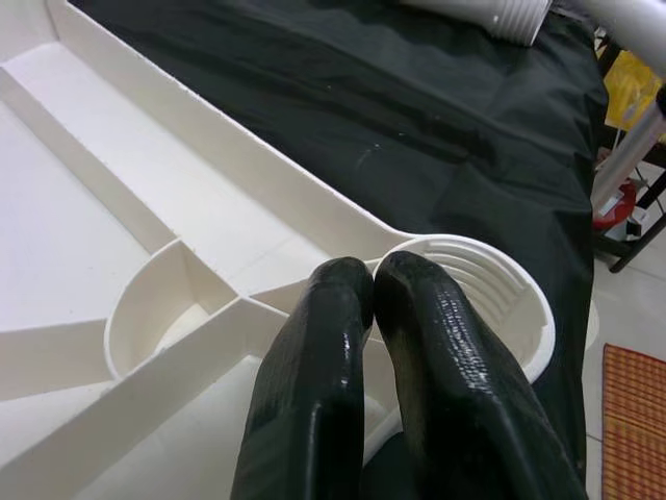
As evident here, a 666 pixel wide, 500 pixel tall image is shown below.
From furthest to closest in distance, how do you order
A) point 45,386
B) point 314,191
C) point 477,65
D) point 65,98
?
point 477,65, point 65,98, point 314,191, point 45,386

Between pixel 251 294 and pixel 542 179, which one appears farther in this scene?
pixel 542 179

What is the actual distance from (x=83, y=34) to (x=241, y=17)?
128mm

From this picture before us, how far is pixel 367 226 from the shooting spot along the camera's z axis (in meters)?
0.151

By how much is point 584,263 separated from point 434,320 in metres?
0.170

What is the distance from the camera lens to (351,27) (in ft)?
1.089

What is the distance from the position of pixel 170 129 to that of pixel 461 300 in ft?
0.606

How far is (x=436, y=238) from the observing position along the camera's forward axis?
14.6 cm

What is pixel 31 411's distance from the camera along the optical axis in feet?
0.385

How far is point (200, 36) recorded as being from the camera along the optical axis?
0.291 metres

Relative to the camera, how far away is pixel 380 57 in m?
0.304

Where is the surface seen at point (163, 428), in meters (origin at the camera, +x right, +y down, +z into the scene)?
(-0.048, 0.050, 0.115)

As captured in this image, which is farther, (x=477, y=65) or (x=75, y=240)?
(x=477, y=65)

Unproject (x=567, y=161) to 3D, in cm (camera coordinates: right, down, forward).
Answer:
(13.7, -5.2, 24.9)

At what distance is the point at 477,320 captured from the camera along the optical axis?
0.070 meters

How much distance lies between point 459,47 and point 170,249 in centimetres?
29.5

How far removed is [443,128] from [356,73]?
0.077m

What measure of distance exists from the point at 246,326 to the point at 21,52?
232 millimetres

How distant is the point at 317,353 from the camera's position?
0.203 feet

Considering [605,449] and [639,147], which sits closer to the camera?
[639,147]

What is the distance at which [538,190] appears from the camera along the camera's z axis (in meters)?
0.226

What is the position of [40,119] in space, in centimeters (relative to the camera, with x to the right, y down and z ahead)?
(-14.0, -6.1, 19.6)

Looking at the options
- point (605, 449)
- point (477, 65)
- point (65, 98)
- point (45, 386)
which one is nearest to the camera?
point (45, 386)
